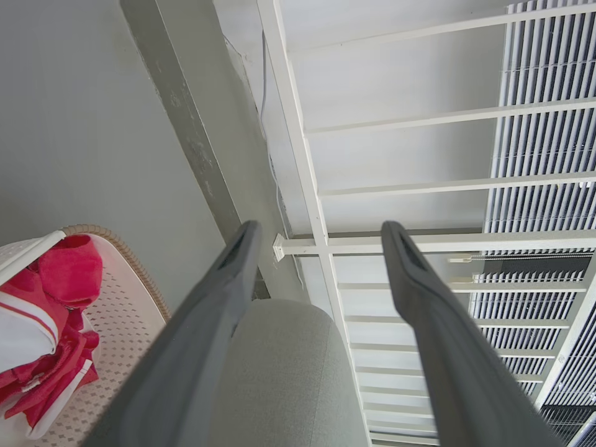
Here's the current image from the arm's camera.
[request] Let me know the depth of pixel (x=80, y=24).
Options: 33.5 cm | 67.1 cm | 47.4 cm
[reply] 47.4 cm
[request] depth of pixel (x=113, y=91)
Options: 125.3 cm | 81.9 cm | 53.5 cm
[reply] 53.5 cm
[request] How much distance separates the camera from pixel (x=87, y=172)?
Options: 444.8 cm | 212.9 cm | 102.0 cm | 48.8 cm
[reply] 48.8 cm
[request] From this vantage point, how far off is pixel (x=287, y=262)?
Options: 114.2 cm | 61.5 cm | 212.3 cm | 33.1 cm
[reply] 114.2 cm
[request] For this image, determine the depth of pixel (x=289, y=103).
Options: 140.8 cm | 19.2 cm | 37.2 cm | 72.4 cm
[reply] 72.4 cm
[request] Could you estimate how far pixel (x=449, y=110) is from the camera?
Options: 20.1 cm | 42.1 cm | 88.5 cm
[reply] 88.5 cm
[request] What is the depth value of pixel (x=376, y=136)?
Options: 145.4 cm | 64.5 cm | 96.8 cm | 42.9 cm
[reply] 96.8 cm
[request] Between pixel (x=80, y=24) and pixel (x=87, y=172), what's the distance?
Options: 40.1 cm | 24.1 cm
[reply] 24.1 cm
